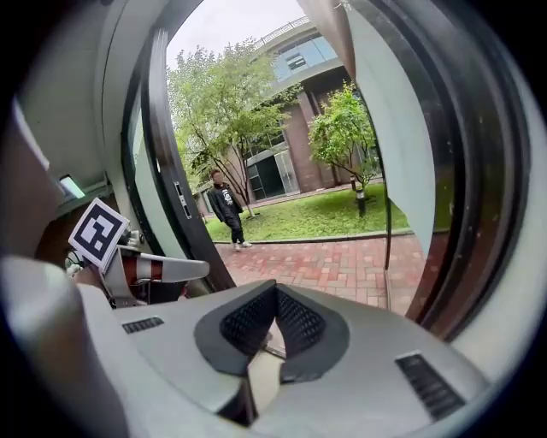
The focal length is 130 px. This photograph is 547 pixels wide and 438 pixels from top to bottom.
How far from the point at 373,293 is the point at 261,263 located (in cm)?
148.6

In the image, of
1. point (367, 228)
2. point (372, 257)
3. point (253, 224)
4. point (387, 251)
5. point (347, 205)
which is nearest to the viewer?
point (387, 251)

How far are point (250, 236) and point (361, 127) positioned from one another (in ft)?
11.153

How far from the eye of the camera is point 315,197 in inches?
190.66

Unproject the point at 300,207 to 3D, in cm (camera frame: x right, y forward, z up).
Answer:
(81.9, 411.5, 27.6)

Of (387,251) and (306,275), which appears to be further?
(306,275)

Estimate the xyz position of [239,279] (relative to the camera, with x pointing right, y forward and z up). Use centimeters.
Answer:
(-49.7, 166.5, -88.9)

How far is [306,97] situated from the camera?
4563mm

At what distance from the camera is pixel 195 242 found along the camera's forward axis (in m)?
0.460

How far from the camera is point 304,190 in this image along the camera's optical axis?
21.926ft

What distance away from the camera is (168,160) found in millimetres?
394

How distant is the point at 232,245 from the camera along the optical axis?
9.702 feet

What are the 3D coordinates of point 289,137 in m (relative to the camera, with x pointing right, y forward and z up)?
(0.729, 6.014, 4.054)

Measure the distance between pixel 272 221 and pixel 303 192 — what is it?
381.9cm

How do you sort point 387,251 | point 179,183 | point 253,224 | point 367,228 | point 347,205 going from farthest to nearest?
point 253,224, point 347,205, point 367,228, point 387,251, point 179,183

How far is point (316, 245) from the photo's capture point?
1.866m

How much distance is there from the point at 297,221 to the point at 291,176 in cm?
440.3

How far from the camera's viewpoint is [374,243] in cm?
140.5

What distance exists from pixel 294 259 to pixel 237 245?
141.7 cm

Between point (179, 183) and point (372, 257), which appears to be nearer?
point (179, 183)

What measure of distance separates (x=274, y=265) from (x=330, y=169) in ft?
17.586

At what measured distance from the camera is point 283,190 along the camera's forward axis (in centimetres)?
736.7

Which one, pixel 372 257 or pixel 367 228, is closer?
pixel 372 257
